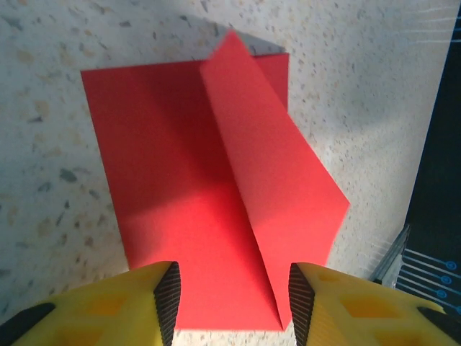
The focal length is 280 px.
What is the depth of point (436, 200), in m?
0.57
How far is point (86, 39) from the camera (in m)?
0.07
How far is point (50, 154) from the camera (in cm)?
7.1
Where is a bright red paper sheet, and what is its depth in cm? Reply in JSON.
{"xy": [221, 191], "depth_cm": 12.0}
